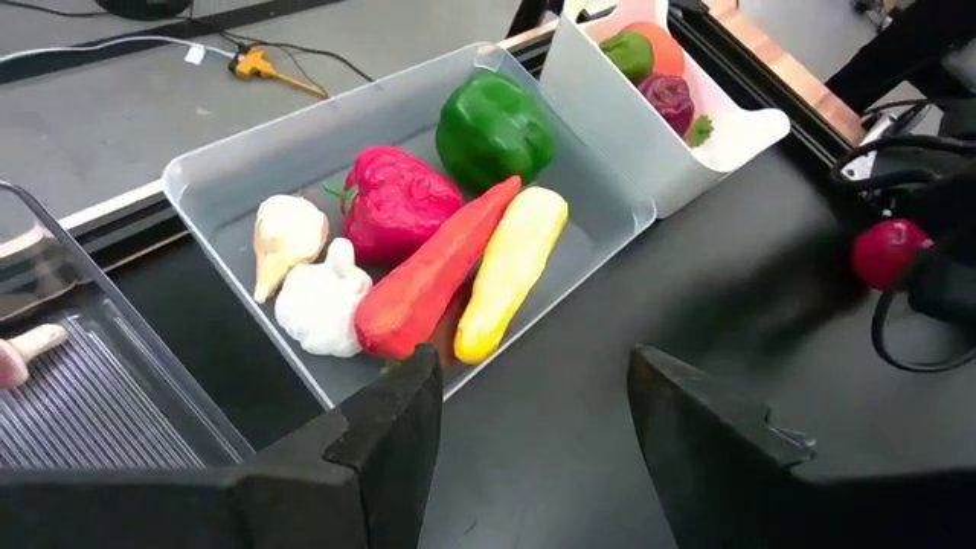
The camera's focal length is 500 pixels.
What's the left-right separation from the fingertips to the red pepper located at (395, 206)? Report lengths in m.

0.068 m left

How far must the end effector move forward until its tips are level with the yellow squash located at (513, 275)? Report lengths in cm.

17.5 cm

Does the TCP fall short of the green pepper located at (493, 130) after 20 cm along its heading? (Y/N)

Y

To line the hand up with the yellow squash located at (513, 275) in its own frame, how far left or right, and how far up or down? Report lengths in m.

0.001 m right and 0.041 m down

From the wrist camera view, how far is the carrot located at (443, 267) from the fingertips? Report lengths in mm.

176 mm

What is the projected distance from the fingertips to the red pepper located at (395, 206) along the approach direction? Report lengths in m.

0.191 m

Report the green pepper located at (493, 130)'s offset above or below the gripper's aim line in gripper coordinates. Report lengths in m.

0.036 m up

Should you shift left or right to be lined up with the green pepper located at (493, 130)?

left

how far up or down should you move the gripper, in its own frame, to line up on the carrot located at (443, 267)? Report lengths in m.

0.034 m down

